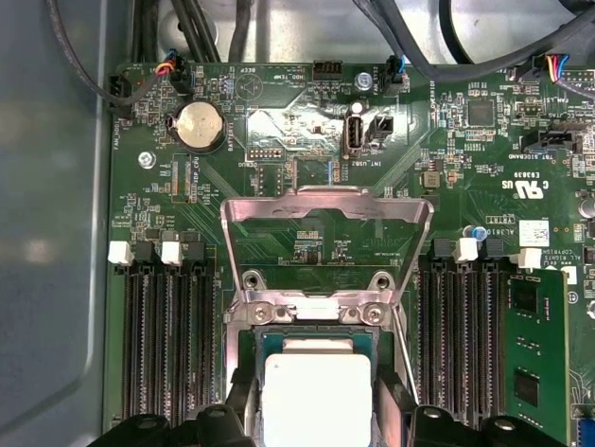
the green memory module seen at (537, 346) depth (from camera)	13.7 centimeters
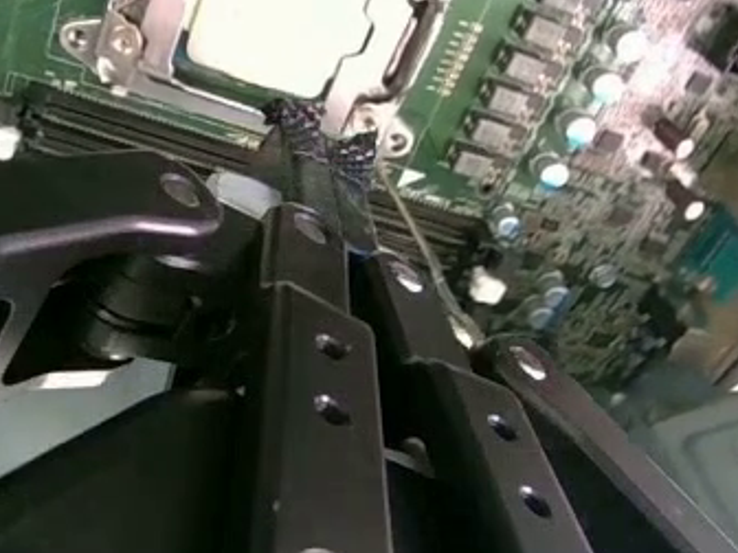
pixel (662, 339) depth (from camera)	28.4 centimeters
